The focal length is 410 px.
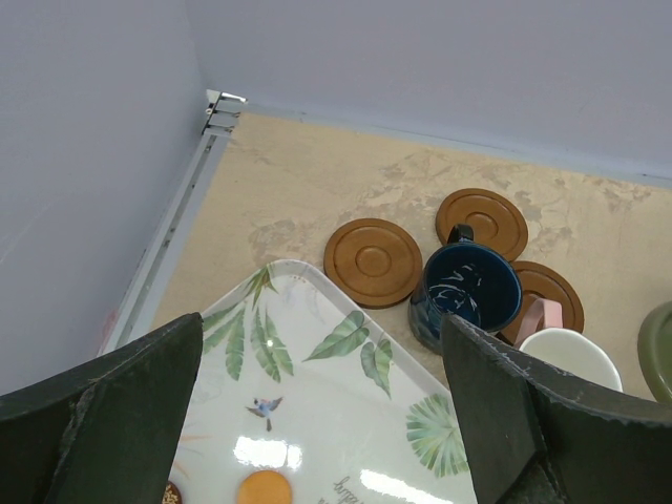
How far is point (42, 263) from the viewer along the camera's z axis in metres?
0.337

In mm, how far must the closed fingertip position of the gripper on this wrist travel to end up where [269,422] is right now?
259

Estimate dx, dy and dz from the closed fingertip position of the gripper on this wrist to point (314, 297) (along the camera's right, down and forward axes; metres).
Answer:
(-0.021, 0.020, 0.283)

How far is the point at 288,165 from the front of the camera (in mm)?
523

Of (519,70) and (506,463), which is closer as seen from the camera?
(506,463)

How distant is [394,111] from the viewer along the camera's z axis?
56.9 centimetres

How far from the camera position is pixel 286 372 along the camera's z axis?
39.0cm

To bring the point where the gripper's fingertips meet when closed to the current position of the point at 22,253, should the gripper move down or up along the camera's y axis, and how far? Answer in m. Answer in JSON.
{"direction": "up", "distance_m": 0.026}

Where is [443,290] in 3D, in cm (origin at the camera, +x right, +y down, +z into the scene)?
(10.4, 3.6, 42.3)

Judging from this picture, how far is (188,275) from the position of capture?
439 mm

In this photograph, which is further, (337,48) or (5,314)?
(337,48)

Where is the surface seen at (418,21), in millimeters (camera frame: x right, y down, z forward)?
(86, -266, 461)

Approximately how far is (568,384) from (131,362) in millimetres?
98

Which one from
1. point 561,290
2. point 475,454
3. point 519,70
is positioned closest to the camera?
point 475,454

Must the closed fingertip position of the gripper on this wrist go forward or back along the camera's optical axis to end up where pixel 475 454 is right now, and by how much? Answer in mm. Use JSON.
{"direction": "back", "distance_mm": 35}

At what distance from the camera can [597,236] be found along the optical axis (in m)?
0.504

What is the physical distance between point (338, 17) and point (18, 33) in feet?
1.044

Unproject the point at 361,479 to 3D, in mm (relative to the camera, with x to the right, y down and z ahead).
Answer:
(16, 192, 349)

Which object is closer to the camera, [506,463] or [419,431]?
[506,463]

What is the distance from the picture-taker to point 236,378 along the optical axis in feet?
1.260

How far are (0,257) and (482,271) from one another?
39.6 centimetres

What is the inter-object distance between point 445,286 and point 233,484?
0.267 meters

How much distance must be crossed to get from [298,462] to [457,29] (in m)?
0.480

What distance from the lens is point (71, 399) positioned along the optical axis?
0.251ft

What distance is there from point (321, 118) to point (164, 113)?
0.208m

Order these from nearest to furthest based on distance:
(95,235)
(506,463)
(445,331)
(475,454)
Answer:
(506,463) → (475,454) → (445,331) → (95,235)

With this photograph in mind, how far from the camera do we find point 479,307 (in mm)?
413
